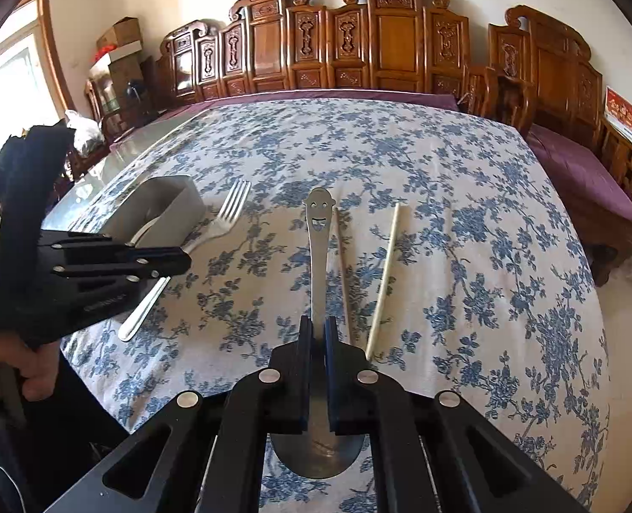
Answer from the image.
Taking depth into account, what's the distance between the spot at pixel [277, 354] and the spot at pixel [362, 171]? Tell me briefly.
Looks like 327 mm.
how far away is the spot at pixel [452, 288] from the camera in this shot
Tell me briefly.
The spot at pixel [452, 288] sits about 225 mm away.
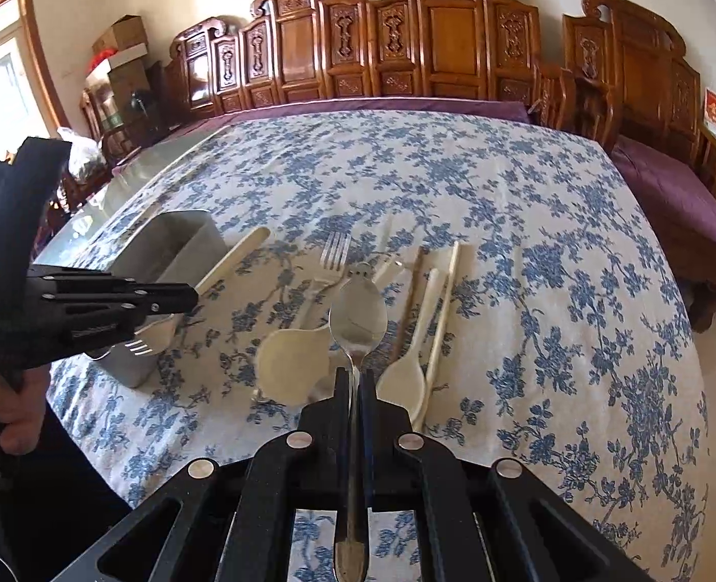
Taking depth into account, what's the distance between the spot at pixel [332, 125] and the spot at pixel [115, 392]? Tell me briefly.
Looks like 619 mm.
how far away is the spot at pixel [332, 125] from the camera in this shot
Tell me briefly.
The spot at pixel [332, 125] sits about 608 mm away.
